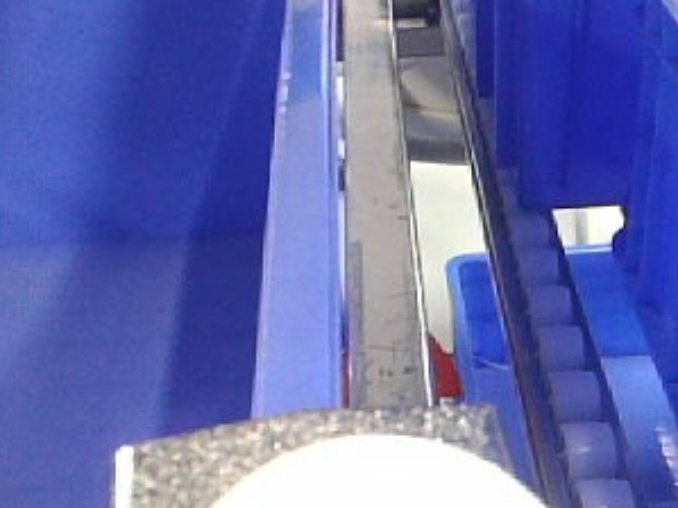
the spot at (x=617, y=28) distance from lens - 55.8 centimetres
the spot at (x=291, y=60) vs the spot at (x=631, y=80) closest - The spot at (x=291, y=60)
depth reading for the spot at (x=613, y=12) - 55.5 centimetres
depth reading for the spot at (x=78, y=216) - 61.7 centimetres
the spot at (x=3, y=116) observed depth - 58.3 centimetres
